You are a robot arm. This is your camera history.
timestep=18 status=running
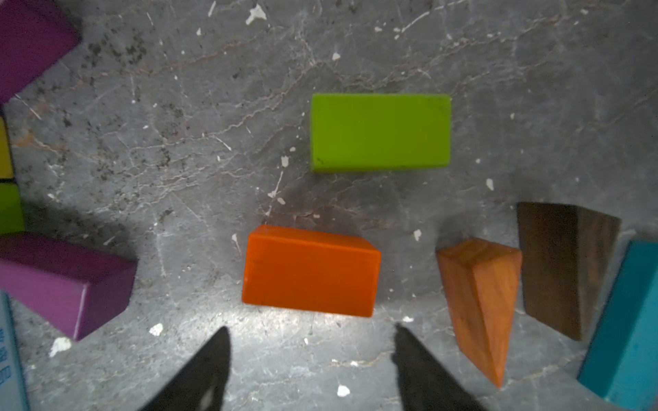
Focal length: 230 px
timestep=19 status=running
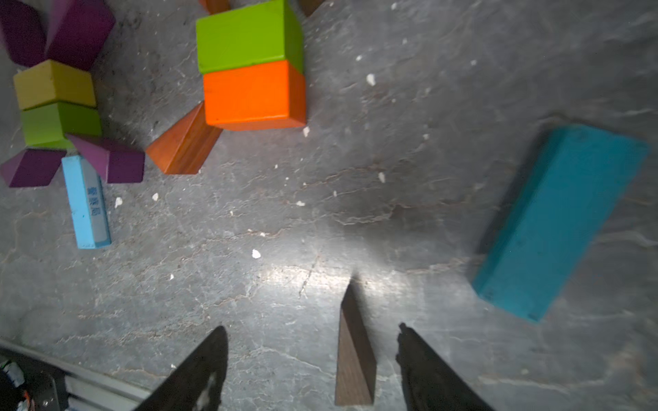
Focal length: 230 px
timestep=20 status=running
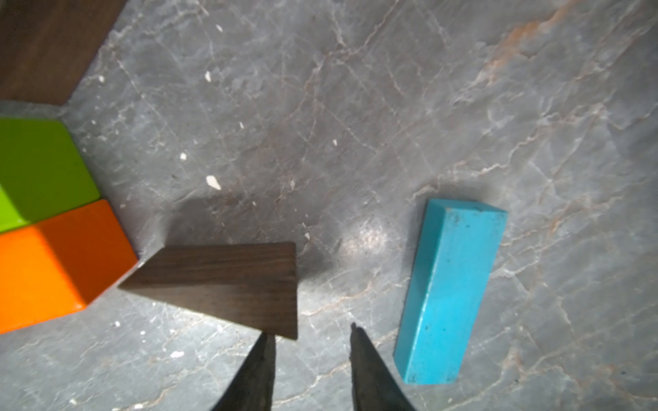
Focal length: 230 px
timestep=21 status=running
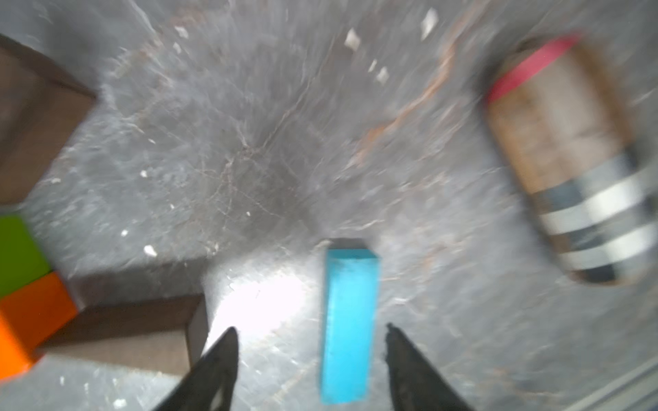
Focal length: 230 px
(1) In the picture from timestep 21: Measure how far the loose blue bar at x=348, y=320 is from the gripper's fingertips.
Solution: The loose blue bar at x=348, y=320 is 4.8cm away.
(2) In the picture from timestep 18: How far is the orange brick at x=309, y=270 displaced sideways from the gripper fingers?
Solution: Close to 0.4cm left.
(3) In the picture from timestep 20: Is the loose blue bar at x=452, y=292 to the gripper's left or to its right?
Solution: Right, no doubt.
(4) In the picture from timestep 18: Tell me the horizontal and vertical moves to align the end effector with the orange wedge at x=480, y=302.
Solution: 7.7cm right and 0.1cm up.
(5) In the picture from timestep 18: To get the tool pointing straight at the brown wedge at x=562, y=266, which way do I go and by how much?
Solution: Approximately 12.4cm right and 1.0cm up.
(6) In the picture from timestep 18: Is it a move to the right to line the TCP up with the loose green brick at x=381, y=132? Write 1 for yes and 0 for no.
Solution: 1
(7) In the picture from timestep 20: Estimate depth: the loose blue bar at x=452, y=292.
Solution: Somewhere near 10.7cm.
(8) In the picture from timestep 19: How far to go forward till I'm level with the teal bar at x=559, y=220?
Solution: 3.4cm.
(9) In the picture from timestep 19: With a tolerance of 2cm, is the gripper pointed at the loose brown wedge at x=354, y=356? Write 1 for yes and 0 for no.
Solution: 0
